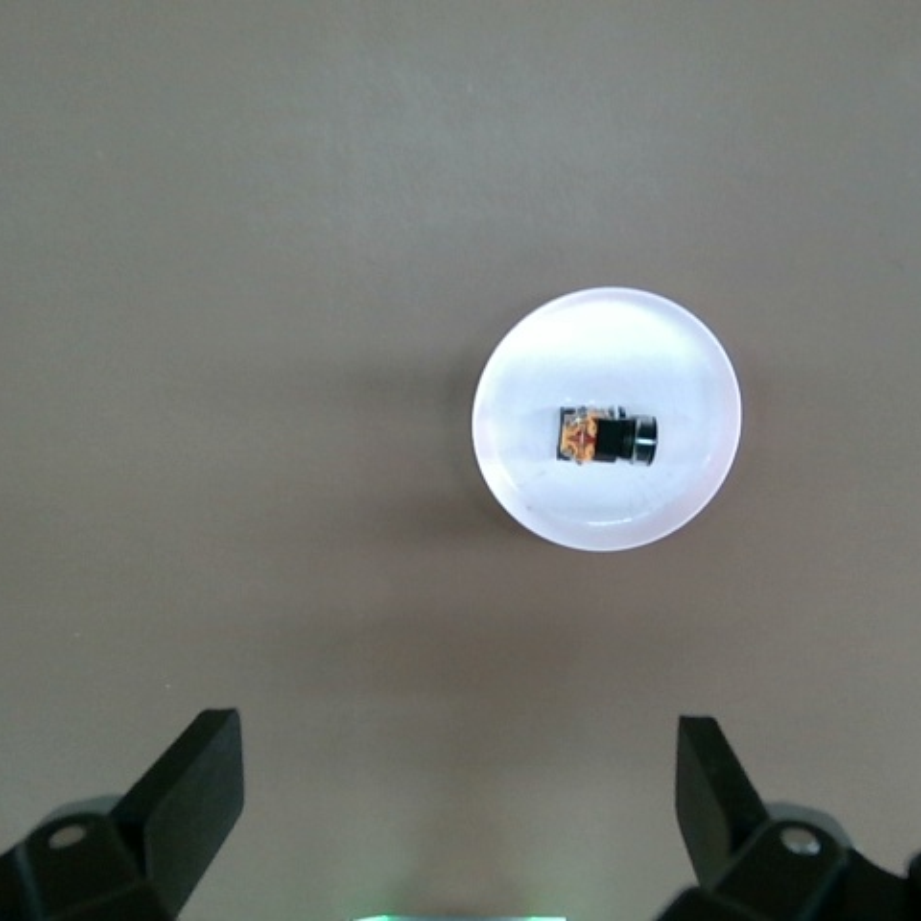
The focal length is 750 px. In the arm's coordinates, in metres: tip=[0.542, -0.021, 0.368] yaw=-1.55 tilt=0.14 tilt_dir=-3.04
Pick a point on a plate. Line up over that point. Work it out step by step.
Plate: pixel (601, 346)
Going straight down, the gripper lands at: (488, 419)
Error right in the image: about 0.078 m
Error up in the image: about 0.048 m
Image right, in the arm's axes = (cos(yaw), sin(yaw)) = (cos(-1.55), sin(-1.55)) = (0.021, -1.000)
Image up, in the arm's axes = (-sin(yaw), cos(yaw)) = (1.000, 0.021)
Move = error right * image right + error up * image up = 0.078 * (0.021, -1.000) + 0.048 * (1.000, 0.021) = (0.050, -0.077) m
Target = tip + move = (0.542, -0.021) + (0.050, -0.077) = (0.592, -0.098) m
Length of the move = sqrt(0.050^2 + (-0.077)^2) = 0.092 m
Lined up to begin with (within 0.02 m)? 0.092 >= 0.02, so no
